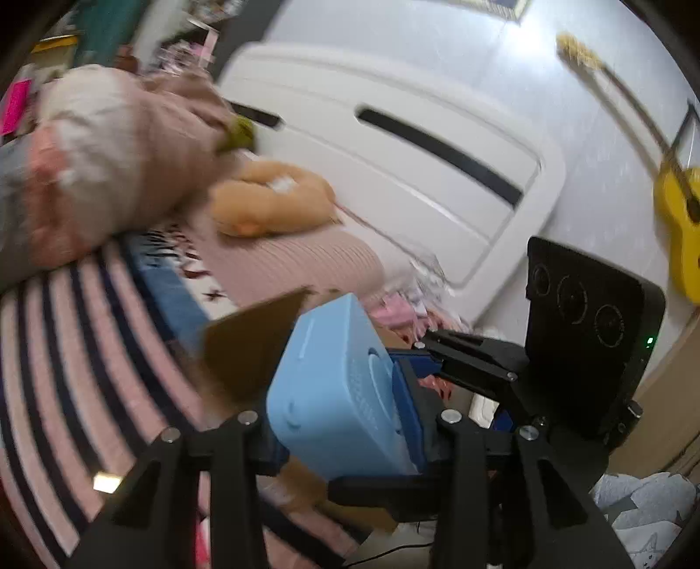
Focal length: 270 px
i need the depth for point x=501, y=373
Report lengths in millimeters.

123 mm

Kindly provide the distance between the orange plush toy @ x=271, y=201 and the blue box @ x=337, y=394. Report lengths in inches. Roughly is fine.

19 in

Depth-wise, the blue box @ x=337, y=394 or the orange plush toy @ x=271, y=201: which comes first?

the blue box

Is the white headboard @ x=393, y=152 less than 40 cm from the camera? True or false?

false

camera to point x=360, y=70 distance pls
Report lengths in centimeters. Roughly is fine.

64 cm

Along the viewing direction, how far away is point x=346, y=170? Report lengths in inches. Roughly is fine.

29 in

